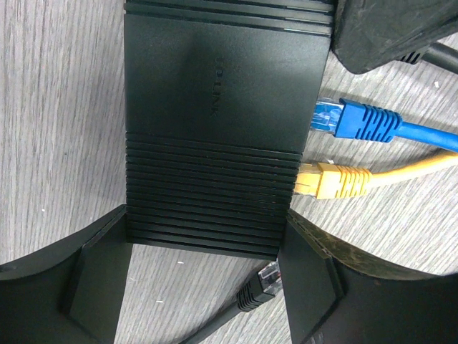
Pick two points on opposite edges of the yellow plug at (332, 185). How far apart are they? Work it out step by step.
True size ≈ 1.4 cm
Edge pixels: (331, 197), (335, 165)
Size in the image = √((335 − 331)² + (197 − 165)²) = 32 px
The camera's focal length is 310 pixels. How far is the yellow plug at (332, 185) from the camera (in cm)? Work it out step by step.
Distance from the camera = focal length × true size ÷ size in the image = 310 × 1.4 ÷ 32 = 13.6 cm
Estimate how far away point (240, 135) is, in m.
0.109
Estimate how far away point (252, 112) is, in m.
0.105
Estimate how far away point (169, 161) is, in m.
0.114
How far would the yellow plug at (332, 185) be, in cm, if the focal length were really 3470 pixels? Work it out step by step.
Distance from the camera = focal length × true size ÷ size in the image = 3470 × 1.4 ÷ 32 = 151.8 cm
